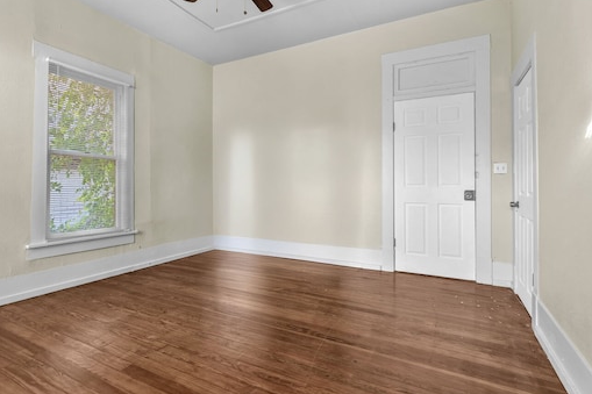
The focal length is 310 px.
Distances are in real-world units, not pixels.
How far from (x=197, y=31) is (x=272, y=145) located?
1829mm

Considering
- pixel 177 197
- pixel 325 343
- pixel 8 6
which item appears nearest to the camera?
pixel 325 343

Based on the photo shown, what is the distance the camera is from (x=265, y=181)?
187 inches

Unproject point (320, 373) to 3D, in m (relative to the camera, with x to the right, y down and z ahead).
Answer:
(0.13, 0.98, 1.77)

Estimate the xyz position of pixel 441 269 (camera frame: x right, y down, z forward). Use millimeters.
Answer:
(1645, 819, 3703)

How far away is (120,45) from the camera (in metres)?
3.62

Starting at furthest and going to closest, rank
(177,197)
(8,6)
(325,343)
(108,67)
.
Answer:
(177,197), (108,67), (8,6), (325,343)

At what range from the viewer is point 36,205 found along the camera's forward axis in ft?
9.43

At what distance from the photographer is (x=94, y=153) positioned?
3.41 m

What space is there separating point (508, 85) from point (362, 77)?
5.14 ft

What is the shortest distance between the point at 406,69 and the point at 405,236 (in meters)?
2.03

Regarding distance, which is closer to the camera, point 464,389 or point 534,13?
point 464,389

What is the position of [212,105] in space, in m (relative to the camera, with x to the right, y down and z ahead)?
(-1.43, -1.56, 5.13)

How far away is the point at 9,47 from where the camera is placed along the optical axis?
2.65m

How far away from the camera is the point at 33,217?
2.85m

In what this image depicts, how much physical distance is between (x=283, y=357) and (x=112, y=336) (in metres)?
1.22

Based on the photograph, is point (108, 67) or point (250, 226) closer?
point (108, 67)

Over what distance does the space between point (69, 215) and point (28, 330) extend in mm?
1385

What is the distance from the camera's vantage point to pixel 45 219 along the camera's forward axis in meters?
2.96

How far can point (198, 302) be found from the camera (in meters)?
2.79

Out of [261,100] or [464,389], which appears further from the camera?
[261,100]

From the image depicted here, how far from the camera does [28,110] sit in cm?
280

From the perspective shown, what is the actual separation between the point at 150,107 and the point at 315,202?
2.60m
